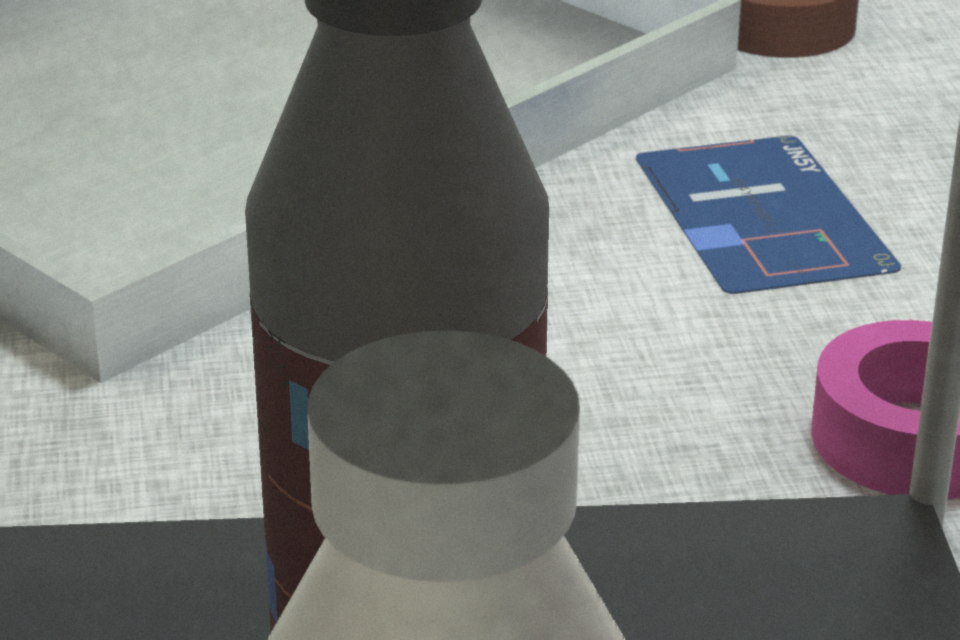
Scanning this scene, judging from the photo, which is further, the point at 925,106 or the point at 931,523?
the point at 925,106

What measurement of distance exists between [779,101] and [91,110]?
223mm

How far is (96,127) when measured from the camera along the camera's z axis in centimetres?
69.2

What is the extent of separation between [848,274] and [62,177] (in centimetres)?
23.7

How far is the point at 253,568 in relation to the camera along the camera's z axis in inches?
19.49

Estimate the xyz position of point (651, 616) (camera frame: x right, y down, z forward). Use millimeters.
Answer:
(38, 65, 481)

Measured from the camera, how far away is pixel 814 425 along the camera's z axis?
0.55m

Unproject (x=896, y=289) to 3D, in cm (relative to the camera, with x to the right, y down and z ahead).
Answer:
(11.7, -0.9, 61.6)

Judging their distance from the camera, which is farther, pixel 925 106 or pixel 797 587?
pixel 925 106

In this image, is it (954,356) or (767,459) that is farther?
(767,459)

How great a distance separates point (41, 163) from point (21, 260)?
0.10m

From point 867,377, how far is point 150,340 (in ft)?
0.62

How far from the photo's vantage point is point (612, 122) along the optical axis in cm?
69.7

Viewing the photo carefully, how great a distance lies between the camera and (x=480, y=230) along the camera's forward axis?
1.217 feet

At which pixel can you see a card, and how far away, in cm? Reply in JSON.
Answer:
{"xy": [765, 215], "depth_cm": 65.0}

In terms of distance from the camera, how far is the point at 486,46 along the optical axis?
0.74m

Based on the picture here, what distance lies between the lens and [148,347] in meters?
0.58

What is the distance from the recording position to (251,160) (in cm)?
67.4
